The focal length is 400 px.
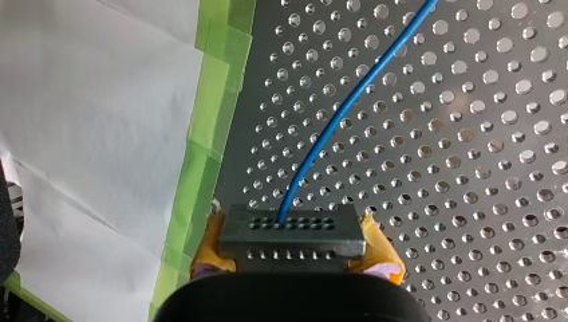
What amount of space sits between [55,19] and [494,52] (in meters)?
0.405

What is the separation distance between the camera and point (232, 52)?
0.328 metres

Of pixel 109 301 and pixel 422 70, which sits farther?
pixel 109 301

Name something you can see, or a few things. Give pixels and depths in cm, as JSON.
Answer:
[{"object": "connector", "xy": [292, 232], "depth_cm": 11.9}]

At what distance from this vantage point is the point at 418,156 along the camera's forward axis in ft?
0.955

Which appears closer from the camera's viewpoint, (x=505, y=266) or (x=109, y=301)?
(x=505, y=266)

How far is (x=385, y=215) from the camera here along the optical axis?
317 millimetres

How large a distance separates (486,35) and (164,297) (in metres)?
0.408

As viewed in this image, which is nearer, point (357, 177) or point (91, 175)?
point (357, 177)

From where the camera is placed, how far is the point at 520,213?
0.902 ft

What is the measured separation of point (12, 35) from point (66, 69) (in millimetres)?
90

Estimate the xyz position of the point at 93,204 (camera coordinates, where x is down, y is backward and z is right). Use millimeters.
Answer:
(38, -479, -228)

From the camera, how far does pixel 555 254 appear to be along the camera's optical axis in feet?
0.898

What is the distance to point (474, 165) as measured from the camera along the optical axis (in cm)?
27.7

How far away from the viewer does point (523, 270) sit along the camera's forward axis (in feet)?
0.938

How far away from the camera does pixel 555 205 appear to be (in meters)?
0.264

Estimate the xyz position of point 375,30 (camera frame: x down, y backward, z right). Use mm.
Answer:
(-97, -276, 62)

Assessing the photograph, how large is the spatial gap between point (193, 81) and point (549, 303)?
1.069 ft
